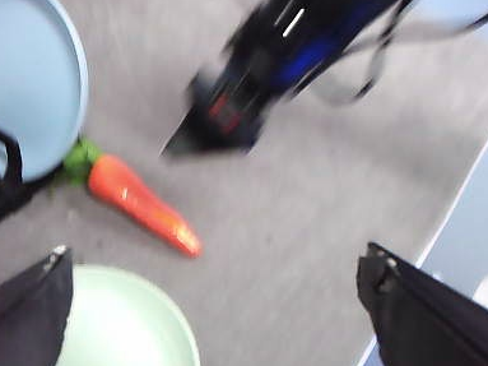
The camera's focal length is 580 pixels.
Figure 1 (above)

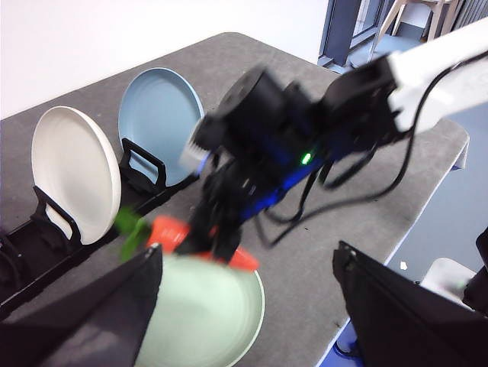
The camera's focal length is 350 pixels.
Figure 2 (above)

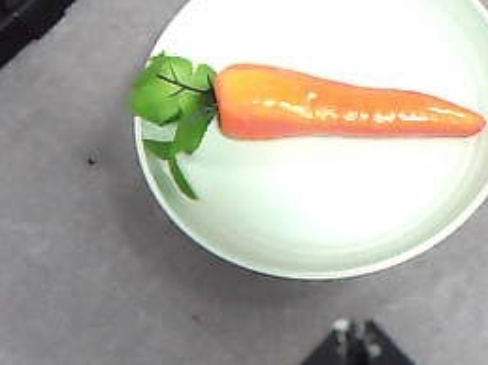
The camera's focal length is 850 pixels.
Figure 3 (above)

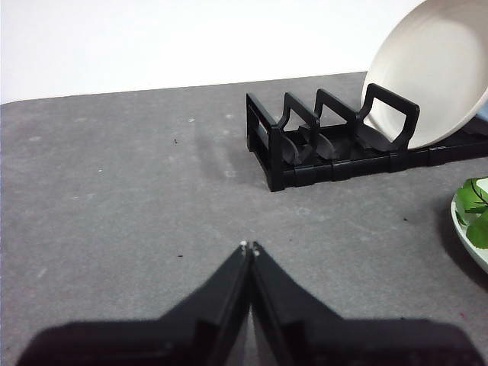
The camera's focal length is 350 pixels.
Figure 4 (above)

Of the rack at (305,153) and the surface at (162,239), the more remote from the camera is the rack at (305,153).
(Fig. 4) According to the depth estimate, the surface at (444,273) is 11.2 inches from the camera.
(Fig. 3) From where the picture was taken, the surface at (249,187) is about 17.9 inches away.
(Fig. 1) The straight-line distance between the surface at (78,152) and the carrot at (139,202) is 3.6 inches.
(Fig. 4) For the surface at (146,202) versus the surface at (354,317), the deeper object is the surface at (146,202).
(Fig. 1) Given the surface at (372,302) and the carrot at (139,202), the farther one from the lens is the carrot at (139,202).
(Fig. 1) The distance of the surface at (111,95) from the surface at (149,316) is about 12.5 inches.
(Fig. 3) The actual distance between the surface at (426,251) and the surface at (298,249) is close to 2.6 inches.
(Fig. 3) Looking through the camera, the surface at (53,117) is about 19.7 inches away.
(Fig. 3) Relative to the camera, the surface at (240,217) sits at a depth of 17.6 inches.
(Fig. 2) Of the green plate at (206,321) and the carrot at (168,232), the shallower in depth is the carrot.
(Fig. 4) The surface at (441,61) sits 16.8 inches from the camera.
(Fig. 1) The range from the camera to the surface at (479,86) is 31.9 inches.
